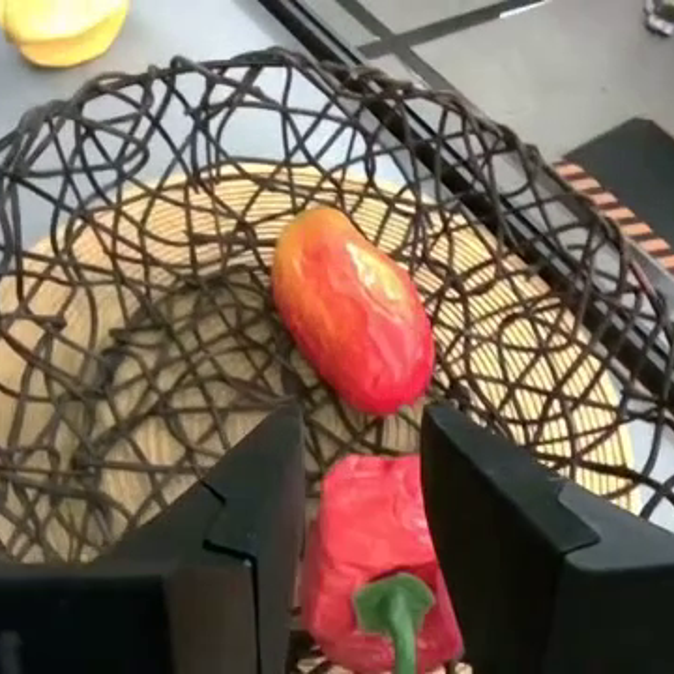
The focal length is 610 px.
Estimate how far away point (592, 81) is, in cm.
200.5
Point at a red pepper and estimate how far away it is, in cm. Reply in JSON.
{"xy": [366, 534], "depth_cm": 21.3}
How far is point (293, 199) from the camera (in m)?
0.351
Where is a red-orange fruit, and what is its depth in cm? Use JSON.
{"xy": [351, 307], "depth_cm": 28.5}
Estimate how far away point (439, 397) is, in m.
0.333
